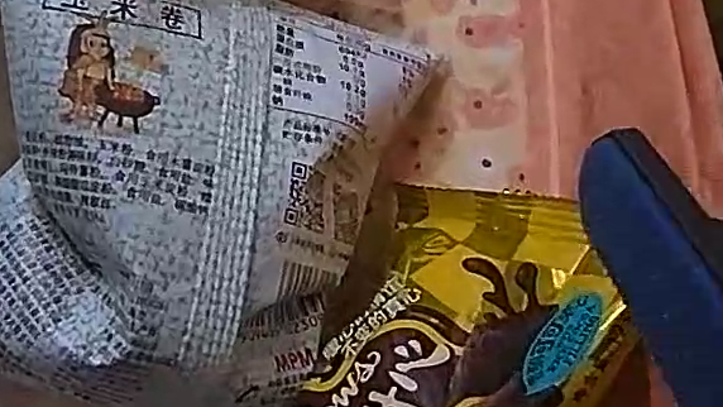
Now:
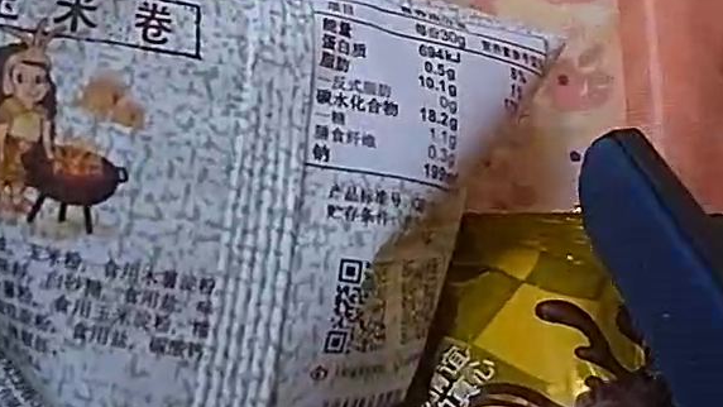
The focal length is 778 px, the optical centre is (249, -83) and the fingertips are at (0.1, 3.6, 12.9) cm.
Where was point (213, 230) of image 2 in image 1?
[212, 137]
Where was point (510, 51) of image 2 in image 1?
[402, 56]
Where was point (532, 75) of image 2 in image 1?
[421, 75]
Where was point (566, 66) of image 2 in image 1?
[479, 93]
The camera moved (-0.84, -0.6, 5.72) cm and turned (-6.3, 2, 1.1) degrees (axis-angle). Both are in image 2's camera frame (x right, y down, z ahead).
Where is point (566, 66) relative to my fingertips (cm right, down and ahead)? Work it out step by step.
Same point in image 1: (479, 93)
Lens distortion: significant, but it mostly cancels in the depth
Corrected for the turn = (479, 93) rotated by (6.3, -2, -1.1) degrees = (448, 0)
Parallax in x = 448 - 566 = -118 px
Pixels from centre = 448 - 249 = 199 px
Depth = (focal length * move right - pixels from centre * move ahead) / parallax = (778 * (-0.84) - 199 * 5.72) / (-118) = (-653.52 - 1138.28) / (-118) = -1791.8 / (-118) = 15.2 cm
Right of the camera: about 6.7 cm
Down from the camera: about 3.1 cm
From the fingertips = (right, down, depth) - fingertips = (6.7, 3.1, 15.2) - (0.1, 3.6, 12.9) = (6.6, -0.5, 2.3) cm
If I closed now, would that point be between the fingertips? no
